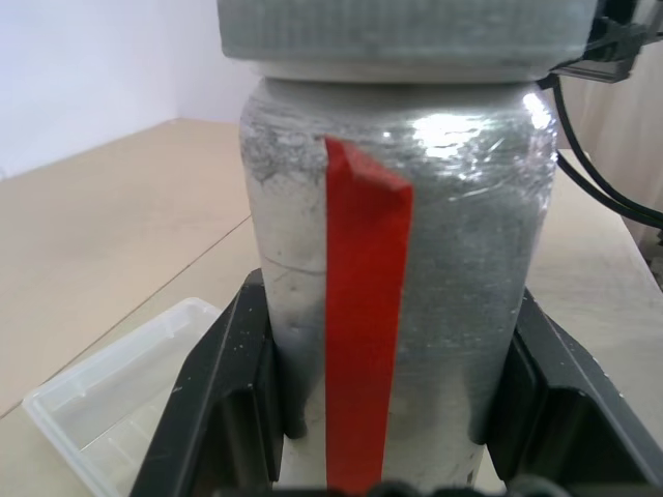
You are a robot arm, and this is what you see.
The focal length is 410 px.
The surface at (172,123) is at a depth of 80.4 centimetres.
Relative to the surface at (219,324), the surface at (160,214) is further back by 37.9 centimetres.
The Euclidean distance from the surface at (387,447) to the surface at (122,382) measures 22.5 centimetres.
The surface at (447,385) has a depth from the camera of 6.2 centimetres.
The surface at (530,229) is at a depth of 5.7 centimetres.
